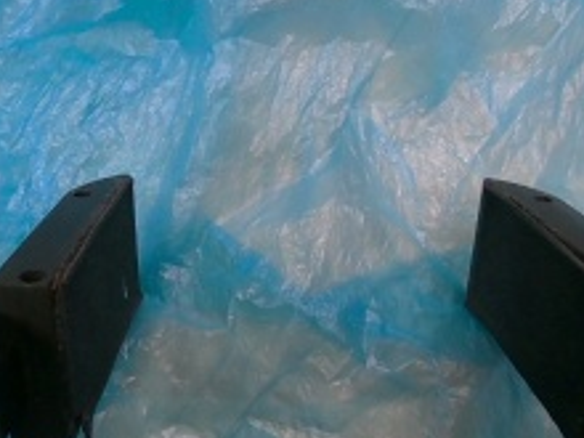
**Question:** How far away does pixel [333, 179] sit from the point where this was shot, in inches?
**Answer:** 4.7 inches.

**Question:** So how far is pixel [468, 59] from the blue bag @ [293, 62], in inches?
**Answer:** 1.5 inches.

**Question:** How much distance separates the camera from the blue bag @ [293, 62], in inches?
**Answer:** 4.7 inches.

